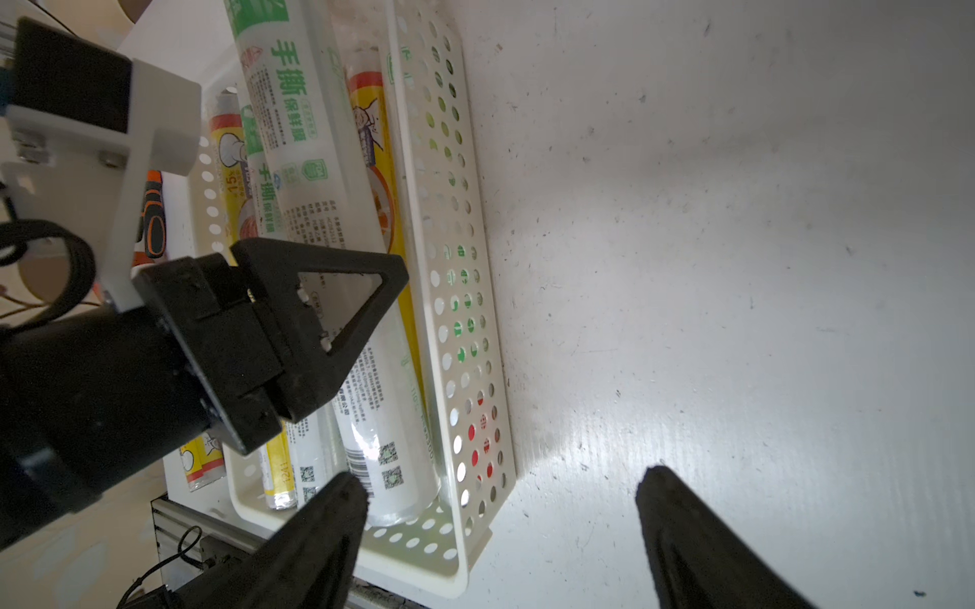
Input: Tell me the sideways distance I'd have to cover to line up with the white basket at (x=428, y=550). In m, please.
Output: left by 0.039
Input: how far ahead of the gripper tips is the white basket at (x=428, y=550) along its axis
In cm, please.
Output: 6.0
